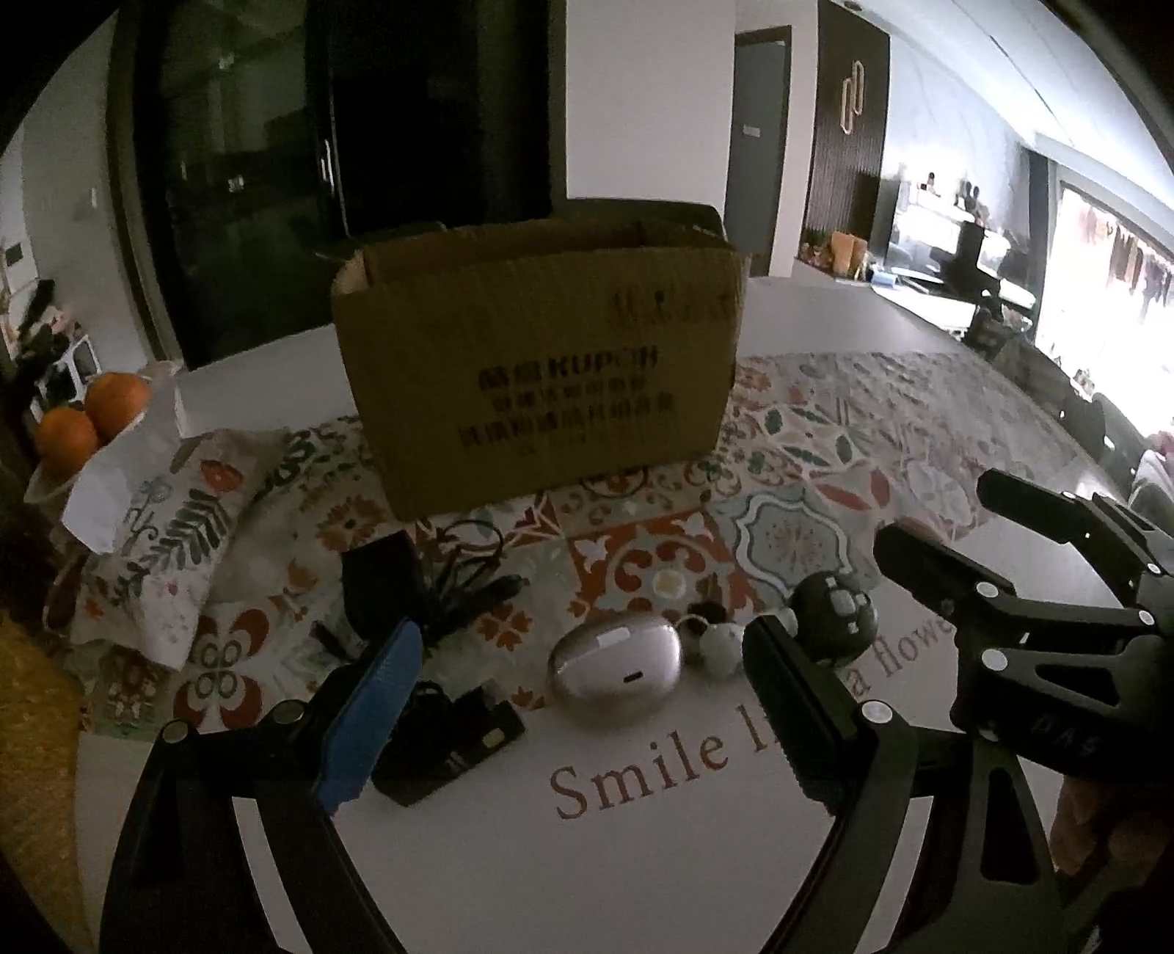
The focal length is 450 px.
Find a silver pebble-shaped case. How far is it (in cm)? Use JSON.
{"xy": [615, 672], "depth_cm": 17.9}
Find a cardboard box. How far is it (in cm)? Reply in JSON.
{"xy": [544, 382], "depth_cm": 23.6}
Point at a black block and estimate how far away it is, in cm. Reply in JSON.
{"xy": [448, 749], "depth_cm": 15.5}
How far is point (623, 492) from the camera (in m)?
0.297
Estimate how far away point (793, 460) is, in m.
0.323
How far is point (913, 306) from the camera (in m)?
2.274
